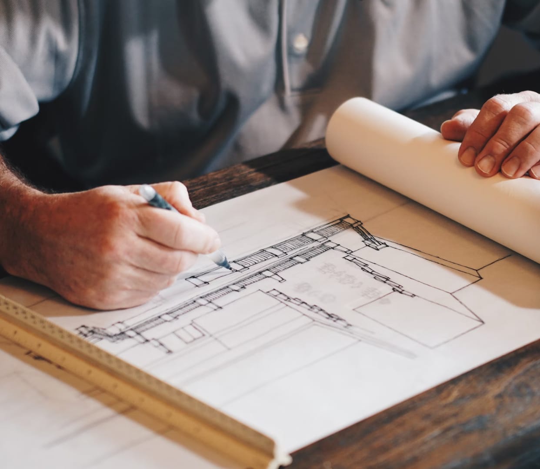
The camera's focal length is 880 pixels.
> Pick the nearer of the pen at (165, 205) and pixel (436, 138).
pen at (165, 205)
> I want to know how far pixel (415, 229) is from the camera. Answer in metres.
0.705
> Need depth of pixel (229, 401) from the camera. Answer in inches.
21.5
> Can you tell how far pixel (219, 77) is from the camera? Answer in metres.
0.861
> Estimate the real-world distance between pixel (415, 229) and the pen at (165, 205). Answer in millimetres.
211
